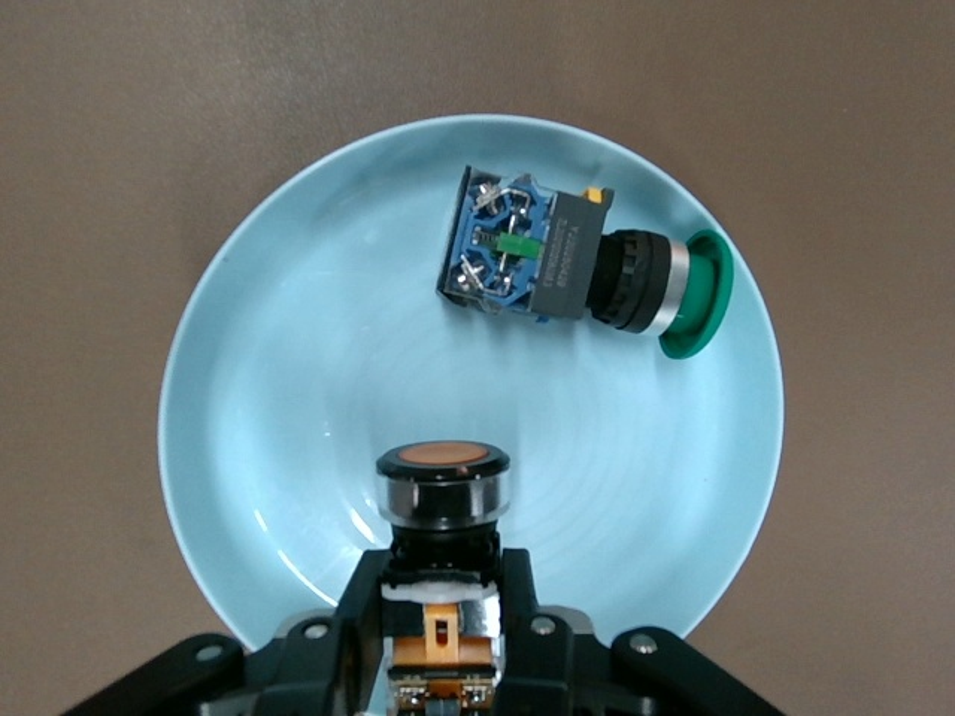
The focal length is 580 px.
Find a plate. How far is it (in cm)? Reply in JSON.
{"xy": [320, 357], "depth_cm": 17.4}
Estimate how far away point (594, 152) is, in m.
0.163
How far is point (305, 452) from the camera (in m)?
0.178
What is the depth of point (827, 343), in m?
0.202
